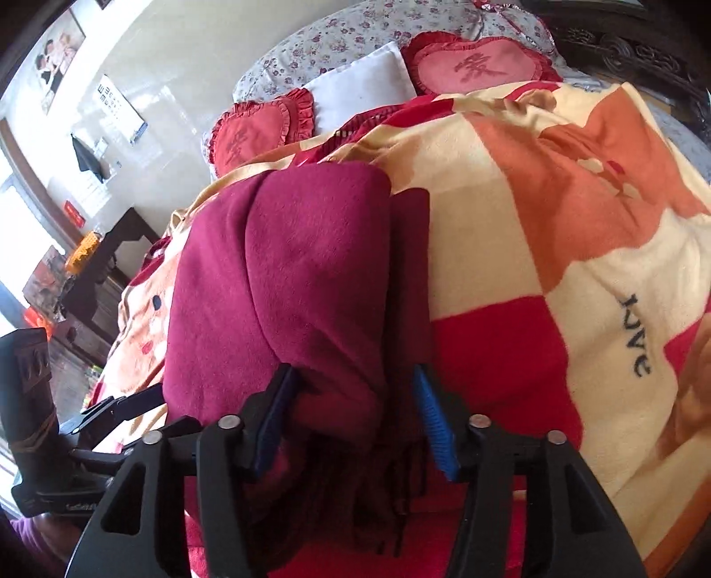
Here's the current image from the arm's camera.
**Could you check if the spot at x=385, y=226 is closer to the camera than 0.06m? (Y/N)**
N

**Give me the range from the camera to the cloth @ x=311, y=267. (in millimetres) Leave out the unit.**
125

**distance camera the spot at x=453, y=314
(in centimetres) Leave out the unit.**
14.2

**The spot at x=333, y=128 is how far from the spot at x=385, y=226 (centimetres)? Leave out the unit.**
58.8

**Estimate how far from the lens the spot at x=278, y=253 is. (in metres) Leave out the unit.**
0.133

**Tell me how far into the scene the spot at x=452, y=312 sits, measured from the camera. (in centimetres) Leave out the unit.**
14.2

